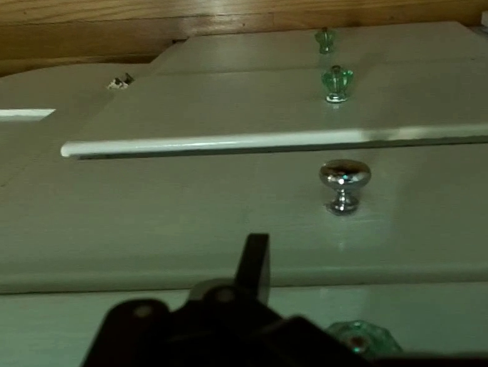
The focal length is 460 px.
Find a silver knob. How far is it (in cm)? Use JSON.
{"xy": [345, 174], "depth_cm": 26.7}
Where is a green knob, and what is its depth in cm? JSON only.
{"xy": [337, 78], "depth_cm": 42.1}
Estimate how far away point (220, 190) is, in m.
0.31
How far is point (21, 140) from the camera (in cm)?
44.0
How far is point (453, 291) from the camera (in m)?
0.21
